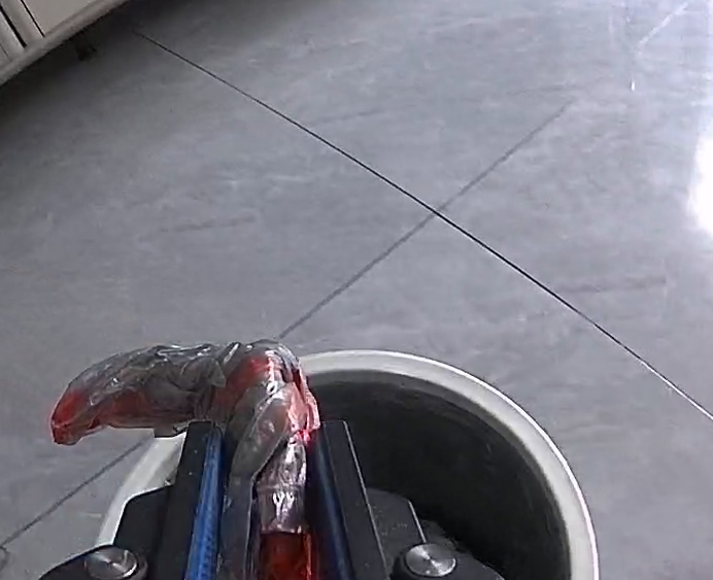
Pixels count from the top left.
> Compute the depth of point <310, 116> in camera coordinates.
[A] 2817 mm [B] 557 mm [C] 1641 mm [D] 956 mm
D
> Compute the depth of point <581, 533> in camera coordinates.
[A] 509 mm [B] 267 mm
B
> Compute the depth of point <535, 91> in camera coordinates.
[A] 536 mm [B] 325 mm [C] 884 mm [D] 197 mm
C
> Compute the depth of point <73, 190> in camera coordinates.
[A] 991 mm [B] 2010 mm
A
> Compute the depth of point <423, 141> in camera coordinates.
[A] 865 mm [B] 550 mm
A
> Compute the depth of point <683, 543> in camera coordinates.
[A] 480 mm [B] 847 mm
A
